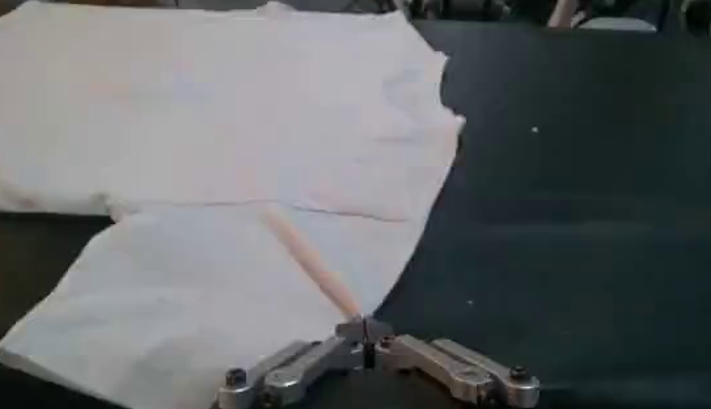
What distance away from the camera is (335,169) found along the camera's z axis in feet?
1.116

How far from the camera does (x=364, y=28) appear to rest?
60.8 cm

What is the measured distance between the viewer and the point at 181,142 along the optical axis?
0.368 meters

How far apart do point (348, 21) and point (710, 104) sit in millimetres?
446

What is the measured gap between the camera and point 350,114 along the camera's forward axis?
0.411m

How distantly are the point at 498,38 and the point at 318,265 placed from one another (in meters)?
0.477

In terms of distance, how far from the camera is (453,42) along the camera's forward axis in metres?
0.576

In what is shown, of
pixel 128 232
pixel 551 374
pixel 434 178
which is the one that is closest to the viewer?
pixel 551 374

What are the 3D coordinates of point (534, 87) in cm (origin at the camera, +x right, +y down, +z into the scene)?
(19.6, -12.8, 47.7)

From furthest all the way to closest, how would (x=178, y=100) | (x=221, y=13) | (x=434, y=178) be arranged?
(x=221, y=13)
(x=178, y=100)
(x=434, y=178)

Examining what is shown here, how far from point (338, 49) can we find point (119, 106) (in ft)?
0.870

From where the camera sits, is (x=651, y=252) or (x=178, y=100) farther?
(x=178, y=100)

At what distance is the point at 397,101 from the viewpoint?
436 mm

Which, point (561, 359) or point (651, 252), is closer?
point (561, 359)

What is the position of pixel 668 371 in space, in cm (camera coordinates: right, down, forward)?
(16.0, 8.5, 21.7)

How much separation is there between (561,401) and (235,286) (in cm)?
17.8

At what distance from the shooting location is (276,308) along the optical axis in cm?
22.9

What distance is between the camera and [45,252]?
0.268 meters

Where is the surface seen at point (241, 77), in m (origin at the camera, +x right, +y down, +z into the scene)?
(-0.126, -0.138, 0.472)

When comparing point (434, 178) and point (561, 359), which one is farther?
point (434, 178)

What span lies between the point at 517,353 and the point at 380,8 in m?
3.872

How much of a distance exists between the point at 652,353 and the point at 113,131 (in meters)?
0.430

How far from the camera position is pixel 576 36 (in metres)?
0.611
